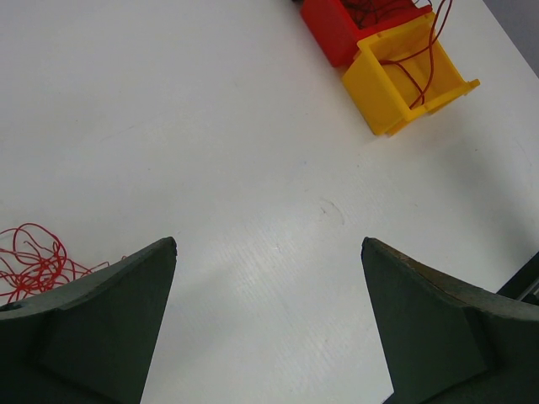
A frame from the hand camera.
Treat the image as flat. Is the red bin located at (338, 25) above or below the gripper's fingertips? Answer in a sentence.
The red bin located at (338, 25) appears above the gripper's fingertips in the image.
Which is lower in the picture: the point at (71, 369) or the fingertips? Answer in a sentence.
The point at (71, 369) is lower in the picture.
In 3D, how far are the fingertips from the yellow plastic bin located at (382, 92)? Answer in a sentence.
The yellow plastic bin located at (382, 92) lies roughly 35.2 centimetres from the fingertips.
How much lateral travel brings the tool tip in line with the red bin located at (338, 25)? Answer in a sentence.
In the left-right direction, the red bin located at (338, 25) is displaced from the claw by 8.8 centimetres right.
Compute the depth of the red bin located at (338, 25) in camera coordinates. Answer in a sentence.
The depth of the red bin located at (338, 25) is 43.0 centimetres.
